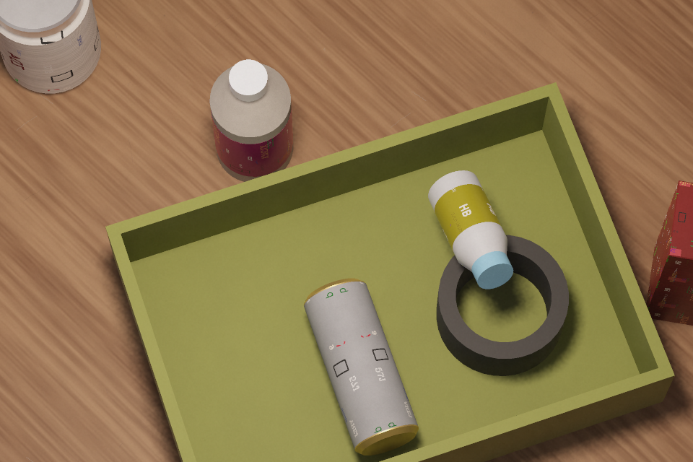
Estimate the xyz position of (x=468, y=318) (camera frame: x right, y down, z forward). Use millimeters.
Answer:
(98, 71, 1975)

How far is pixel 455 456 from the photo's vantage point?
188.7 centimetres

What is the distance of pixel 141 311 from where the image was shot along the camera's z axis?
190.1 centimetres

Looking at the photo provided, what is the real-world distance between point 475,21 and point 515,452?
1.235ft

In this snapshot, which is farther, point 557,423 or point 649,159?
point 649,159

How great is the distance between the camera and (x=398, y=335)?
6.464 ft

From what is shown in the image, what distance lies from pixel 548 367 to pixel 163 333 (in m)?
0.31

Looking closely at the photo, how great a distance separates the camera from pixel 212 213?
1.95 m

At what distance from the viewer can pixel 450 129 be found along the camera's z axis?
1.96m

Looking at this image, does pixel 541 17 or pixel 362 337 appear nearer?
pixel 362 337

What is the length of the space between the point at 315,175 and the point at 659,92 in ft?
1.02

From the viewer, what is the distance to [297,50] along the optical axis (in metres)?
2.06

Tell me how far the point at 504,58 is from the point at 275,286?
279mm

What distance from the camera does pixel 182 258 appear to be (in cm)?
199.2

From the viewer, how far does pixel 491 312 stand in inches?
77.82

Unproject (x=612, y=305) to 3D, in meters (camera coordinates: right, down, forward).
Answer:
(0.216, 0.061, 1.979)
